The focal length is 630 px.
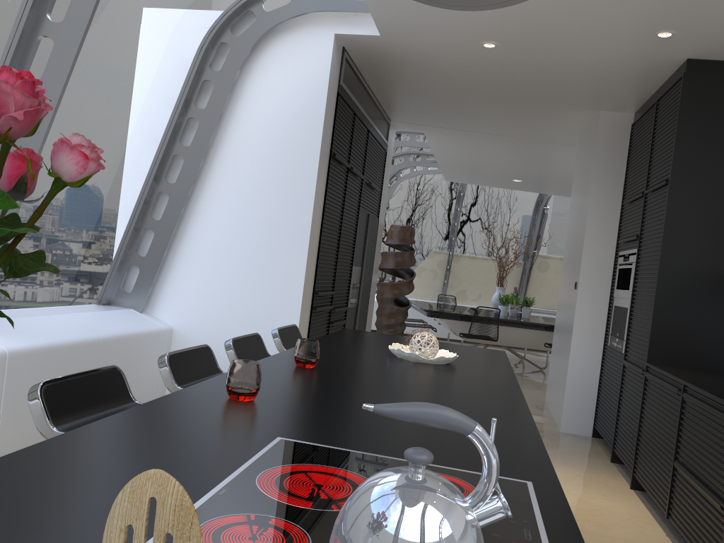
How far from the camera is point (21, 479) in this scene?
101 centimetres

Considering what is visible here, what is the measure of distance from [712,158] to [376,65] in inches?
101

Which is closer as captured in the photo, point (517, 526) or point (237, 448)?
point (517, 526)

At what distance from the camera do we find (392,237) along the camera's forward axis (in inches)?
308

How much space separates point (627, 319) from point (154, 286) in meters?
3.63

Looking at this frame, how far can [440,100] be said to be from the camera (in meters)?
5.92

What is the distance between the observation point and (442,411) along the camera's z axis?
870 millimetres

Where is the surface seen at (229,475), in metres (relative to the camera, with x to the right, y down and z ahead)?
(-0.24, 0.37, 1.15)

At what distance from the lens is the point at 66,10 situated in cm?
329

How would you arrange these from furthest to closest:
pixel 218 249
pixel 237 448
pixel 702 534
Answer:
pixel 218 249 > pixel 702 534 > pixel 237 448

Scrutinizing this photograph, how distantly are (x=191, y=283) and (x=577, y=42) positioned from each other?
320 cm

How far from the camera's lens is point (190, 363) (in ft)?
8.06

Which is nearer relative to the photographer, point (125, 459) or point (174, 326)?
point (125, 459)

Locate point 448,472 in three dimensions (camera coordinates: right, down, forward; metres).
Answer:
(0.18, 0.42, 1.32)

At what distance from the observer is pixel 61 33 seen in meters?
3.07

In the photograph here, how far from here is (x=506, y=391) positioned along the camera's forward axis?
7.89ft

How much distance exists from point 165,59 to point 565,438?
4.37m

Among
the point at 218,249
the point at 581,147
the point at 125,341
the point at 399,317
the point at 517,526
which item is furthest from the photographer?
the point at 399,317

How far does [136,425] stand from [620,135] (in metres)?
5.28

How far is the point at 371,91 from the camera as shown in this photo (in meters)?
5.85

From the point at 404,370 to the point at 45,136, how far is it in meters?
2.10

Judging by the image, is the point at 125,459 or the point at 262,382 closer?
the point at 125,459

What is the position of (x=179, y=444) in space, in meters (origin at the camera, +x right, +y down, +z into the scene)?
(-0.38, 0.36, 1.29)
